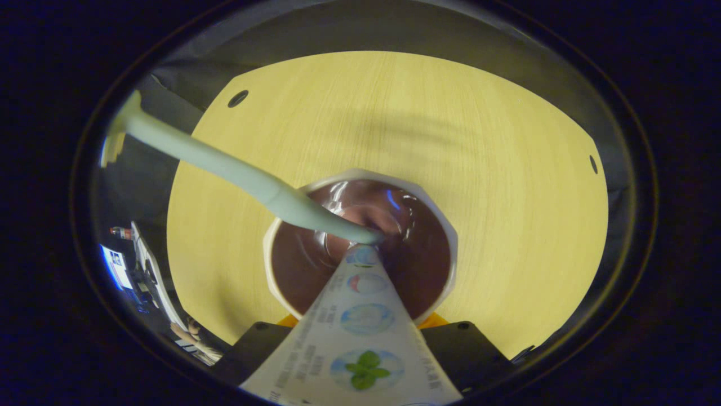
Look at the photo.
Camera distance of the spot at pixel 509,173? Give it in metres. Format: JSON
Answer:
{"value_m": 0.177}
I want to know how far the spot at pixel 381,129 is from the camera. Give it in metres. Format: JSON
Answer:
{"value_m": 0.204}
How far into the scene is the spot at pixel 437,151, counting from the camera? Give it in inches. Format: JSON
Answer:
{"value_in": 7.6}
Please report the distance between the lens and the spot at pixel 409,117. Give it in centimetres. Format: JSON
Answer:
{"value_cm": 20.3}
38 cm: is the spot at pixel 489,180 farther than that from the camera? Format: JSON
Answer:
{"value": false}
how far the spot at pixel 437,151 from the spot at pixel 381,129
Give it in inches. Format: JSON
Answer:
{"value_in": 3.0}
